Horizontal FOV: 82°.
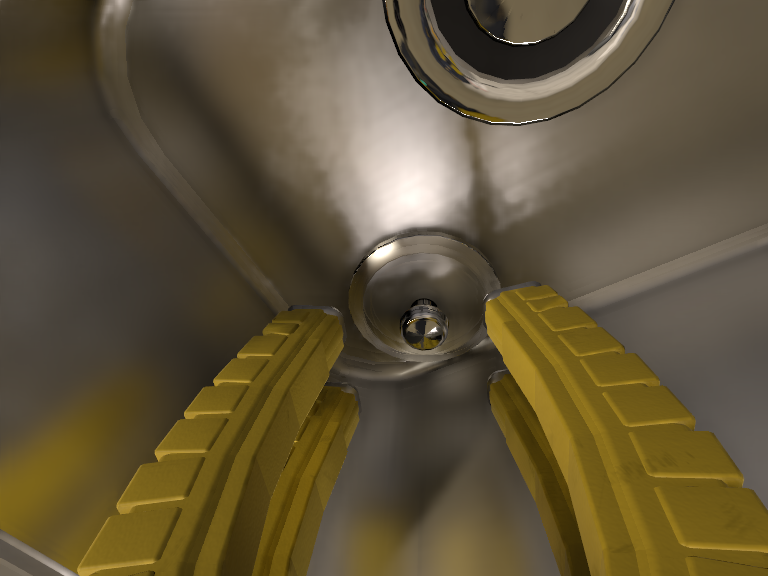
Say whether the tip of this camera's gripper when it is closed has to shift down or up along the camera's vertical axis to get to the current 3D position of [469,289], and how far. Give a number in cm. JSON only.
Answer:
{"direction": "up", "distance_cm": 2.4}

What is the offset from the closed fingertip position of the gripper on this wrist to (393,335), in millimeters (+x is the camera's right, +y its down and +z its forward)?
(-7, -3, 59)

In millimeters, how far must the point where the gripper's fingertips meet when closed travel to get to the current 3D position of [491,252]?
66

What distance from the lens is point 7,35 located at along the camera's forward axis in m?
0.123

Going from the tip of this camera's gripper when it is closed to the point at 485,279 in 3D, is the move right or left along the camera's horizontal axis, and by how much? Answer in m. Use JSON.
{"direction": "right", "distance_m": 0.032}

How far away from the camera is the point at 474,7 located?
138 mm

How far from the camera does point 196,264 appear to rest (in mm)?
176

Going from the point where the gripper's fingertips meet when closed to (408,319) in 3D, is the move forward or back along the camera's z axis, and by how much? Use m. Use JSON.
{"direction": "forward", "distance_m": 0.032}

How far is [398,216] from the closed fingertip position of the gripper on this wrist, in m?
0.064

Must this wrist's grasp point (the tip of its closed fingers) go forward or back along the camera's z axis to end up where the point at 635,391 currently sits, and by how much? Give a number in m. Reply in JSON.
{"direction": "back", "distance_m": 0.060}

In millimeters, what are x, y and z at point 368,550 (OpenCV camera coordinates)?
(-6, 97, 163)

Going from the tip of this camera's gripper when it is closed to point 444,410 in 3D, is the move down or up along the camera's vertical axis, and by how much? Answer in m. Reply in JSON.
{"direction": "down", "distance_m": 0.030}

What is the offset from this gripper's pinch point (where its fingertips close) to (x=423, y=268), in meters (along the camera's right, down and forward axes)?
(0.005, -0.032, 0.039)

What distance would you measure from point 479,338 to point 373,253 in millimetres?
64

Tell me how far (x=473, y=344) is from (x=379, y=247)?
2.55 inches

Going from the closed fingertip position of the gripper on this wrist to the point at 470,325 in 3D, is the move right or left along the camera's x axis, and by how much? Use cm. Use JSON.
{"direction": "right", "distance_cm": 2.8}

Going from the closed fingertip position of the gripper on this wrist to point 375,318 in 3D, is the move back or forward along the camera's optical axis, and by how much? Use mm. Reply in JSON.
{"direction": "forward", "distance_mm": 55}

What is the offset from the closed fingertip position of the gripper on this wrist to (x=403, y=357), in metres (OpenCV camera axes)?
(-0.002, 0.009, 0.068)

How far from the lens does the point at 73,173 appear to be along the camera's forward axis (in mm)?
144

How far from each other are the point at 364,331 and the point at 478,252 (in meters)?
0.064
